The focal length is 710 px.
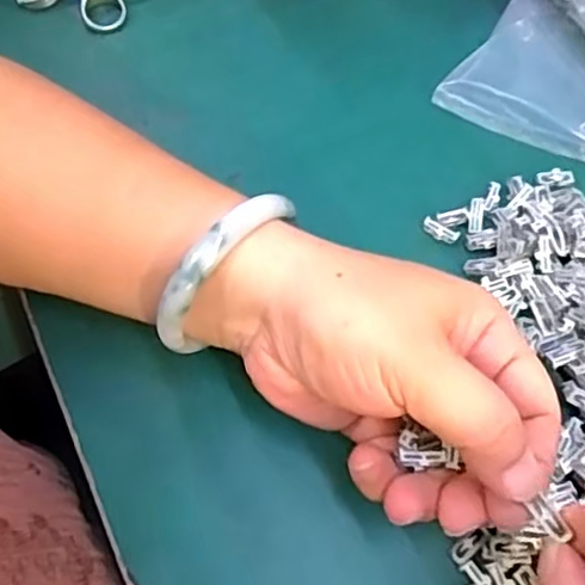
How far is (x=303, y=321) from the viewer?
0.722ft

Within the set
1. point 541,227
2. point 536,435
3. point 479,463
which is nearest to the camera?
point 479,463

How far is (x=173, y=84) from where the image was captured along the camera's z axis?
1.175 ft

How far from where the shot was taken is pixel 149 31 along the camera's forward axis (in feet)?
1.21

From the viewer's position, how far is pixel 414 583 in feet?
0.87

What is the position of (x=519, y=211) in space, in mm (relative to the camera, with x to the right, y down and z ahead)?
(99, -36, 315)

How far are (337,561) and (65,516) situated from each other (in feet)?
0.33

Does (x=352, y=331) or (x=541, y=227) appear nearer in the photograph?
(x=352, y=331)

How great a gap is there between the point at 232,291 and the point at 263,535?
0.10m

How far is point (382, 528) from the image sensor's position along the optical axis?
0.27 metres

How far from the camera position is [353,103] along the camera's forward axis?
35.2 centimetres

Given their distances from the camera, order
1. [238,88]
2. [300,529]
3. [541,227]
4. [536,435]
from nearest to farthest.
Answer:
1. [536,435]
2. [300,529]
3. [541,227]
4. [238,88]

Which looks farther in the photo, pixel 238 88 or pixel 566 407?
pixel 238 88

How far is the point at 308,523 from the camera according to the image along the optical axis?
0.27m

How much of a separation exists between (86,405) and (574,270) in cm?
21.0

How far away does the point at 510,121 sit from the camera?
34.4cm

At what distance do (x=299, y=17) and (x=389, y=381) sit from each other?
0.24 m

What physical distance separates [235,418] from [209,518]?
3.8 cm

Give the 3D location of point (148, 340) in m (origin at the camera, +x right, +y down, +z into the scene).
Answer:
(-0.061, 0.020, 0.299)

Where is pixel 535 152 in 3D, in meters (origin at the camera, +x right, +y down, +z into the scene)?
(0.116, -0.068, 0.342)

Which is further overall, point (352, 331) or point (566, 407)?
point (566, 407)

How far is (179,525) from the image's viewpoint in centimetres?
27.2

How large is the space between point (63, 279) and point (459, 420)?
0.15 m
